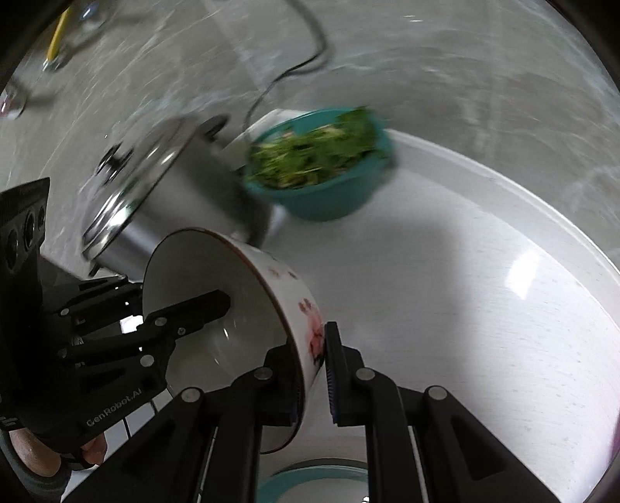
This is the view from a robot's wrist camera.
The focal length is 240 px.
Question: Depth of the spot at (343, 318) from the viewer? Measure in cm.
Answer: Approximately 26.1 cm.

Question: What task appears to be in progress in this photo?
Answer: A black gripper appears to be holding and moving a white bowl with a red floral pattern.

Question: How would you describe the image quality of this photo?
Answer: Slightly blurred, with dark corners

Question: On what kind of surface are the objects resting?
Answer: The objects are resting on a smooth white surface beside a grey marbled wall.

Question: please estimate depth for the spot at (349, 462)
Measure in cm.
Answer: Approximately 18.4 cm.

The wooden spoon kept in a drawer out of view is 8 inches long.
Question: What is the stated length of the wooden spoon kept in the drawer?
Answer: 8 inches

Question: How far does the camera sit from the white counter at pixel (484, 310)? Measure in cm.
Answer: Approximately 20.6 cm.

